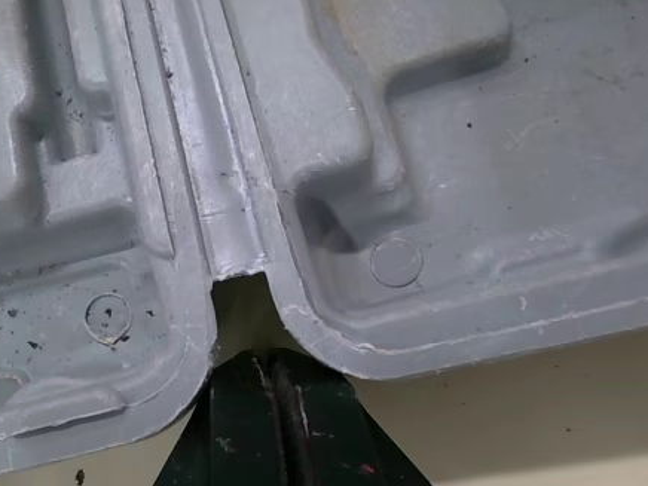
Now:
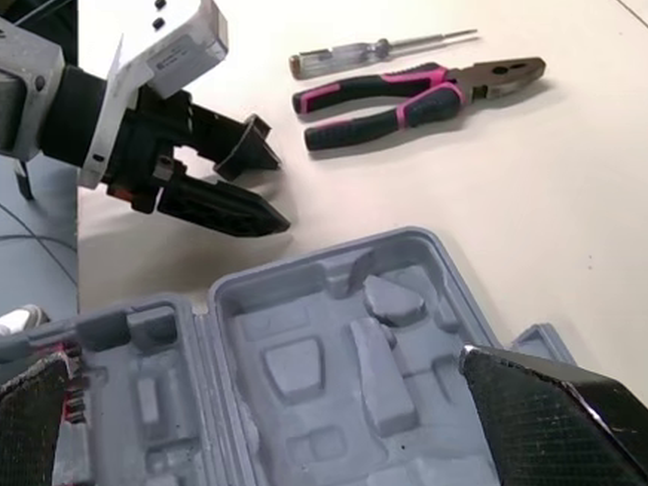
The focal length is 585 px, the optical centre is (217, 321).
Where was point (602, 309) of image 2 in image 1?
out of view
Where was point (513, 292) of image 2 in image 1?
out of view
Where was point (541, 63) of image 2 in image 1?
out of view
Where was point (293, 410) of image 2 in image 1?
out of view
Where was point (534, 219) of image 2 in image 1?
out of view
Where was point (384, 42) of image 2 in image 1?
out of view
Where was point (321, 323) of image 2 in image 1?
out of view
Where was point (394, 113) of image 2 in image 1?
out of view
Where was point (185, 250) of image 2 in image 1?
out of view
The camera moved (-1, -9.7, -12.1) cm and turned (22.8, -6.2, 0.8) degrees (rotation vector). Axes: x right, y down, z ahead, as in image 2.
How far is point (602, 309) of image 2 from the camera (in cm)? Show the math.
Same point in image 1: out of view, so can't triangulate
Depth by eye ≈ 26.8 cm
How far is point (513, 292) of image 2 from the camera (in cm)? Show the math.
Same point in image 1: out of view, so can't triangulate
Depth by eye ≈ 28.3 cm
